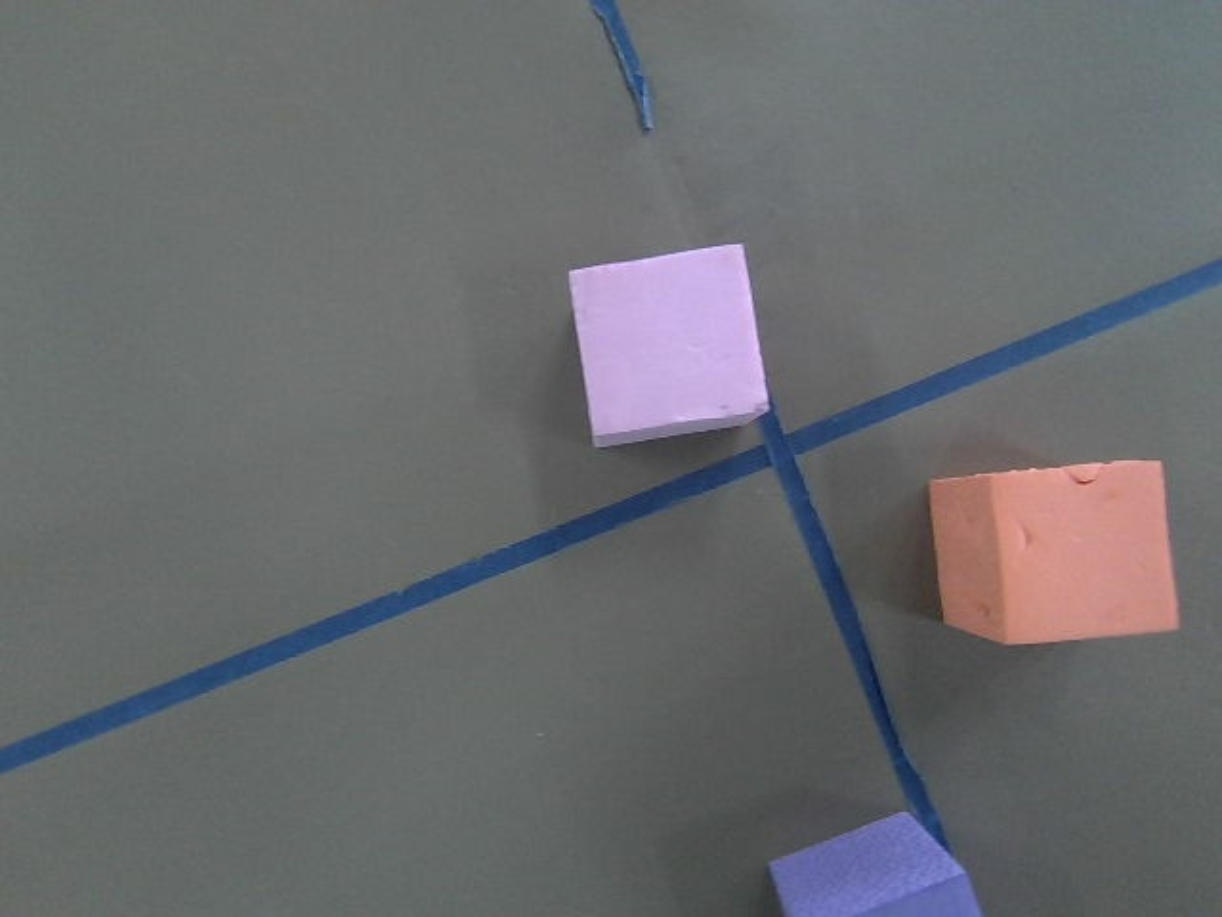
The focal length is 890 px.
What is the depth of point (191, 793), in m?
0.351
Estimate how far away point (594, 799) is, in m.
0.352
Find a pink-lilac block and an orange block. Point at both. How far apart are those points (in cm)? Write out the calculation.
Pink-lilac block: pixel (669, 339), depth ≈ 30.6 cm
Orange block: pixel (1051, 553), depth ≈ 30.3 cm
Difference in the image plane ≈ 15.0 cm
Depth difference = 30.6 - 30.3 = 0.3 cm
Straight-line distance = √(difference in the image plane² + depth difference²) = √(15.0² + 0.3²) = 15.0 cm
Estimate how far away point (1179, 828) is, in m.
0.358
